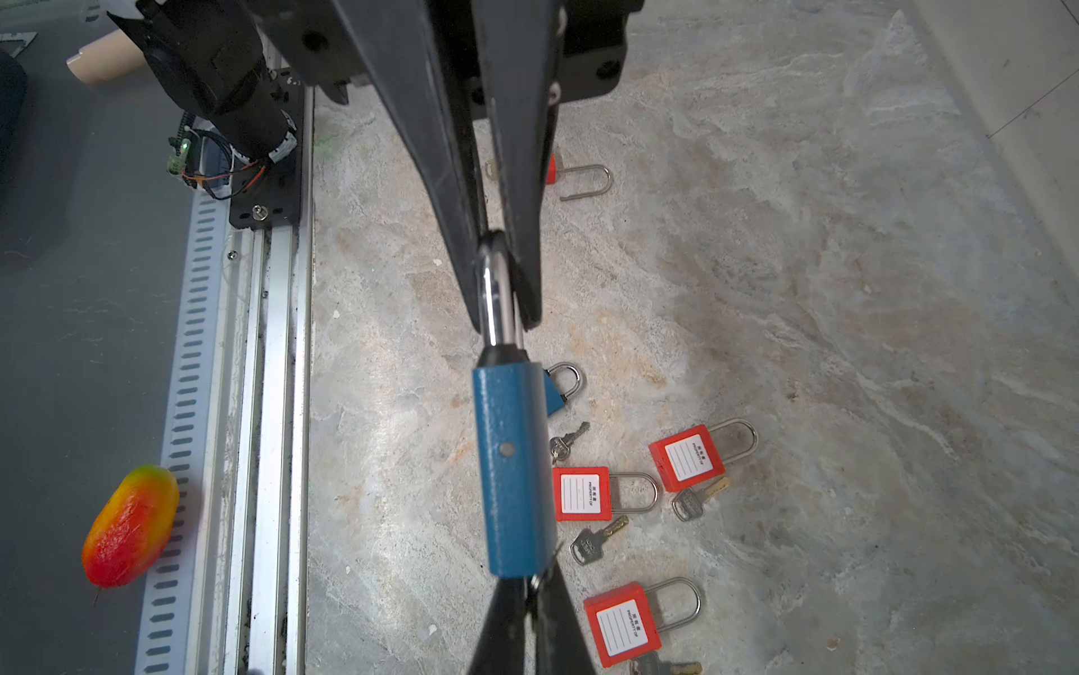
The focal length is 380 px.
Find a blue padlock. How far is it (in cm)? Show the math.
Pixel: (556, 399)
Edge pixels: (563, 361), (565, 405)
Size in the image = sqrt((565 - 563)^2 + (405 - 361)^2) = 44 px
Real size ≈ 3.9 cm
Distance from the camera = focal length * real size / size in the image = 380 * 3.9 / 44 = 33.7 cm
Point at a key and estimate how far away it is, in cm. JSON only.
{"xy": [586, 547], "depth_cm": 30.9}
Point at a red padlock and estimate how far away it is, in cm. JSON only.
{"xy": [687, 458], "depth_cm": 30.5}
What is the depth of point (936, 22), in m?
0.453
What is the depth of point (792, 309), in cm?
35.7
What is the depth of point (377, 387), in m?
0.355
